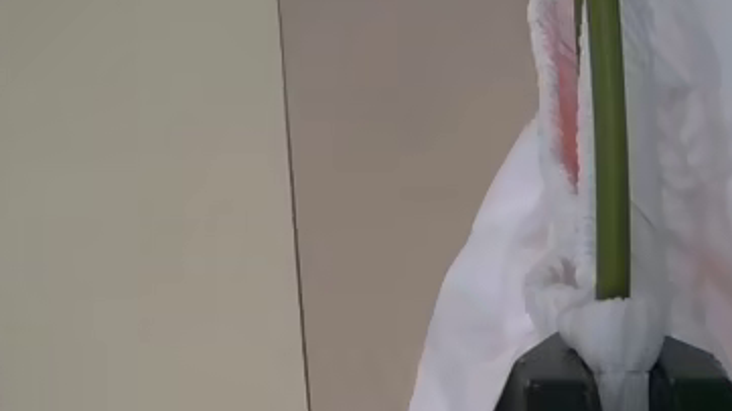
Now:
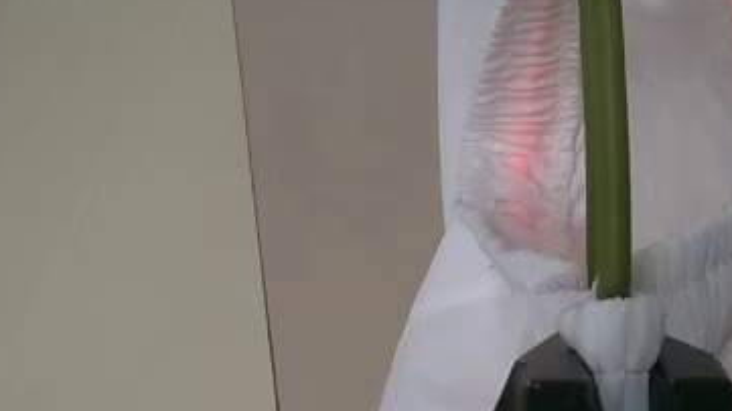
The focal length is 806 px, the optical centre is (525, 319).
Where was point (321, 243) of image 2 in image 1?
[351, 83]
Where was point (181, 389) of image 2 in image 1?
[198, 219]
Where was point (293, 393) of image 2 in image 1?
[313, 230]
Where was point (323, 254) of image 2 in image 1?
[352, 93]
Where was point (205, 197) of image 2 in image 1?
[232, 27]
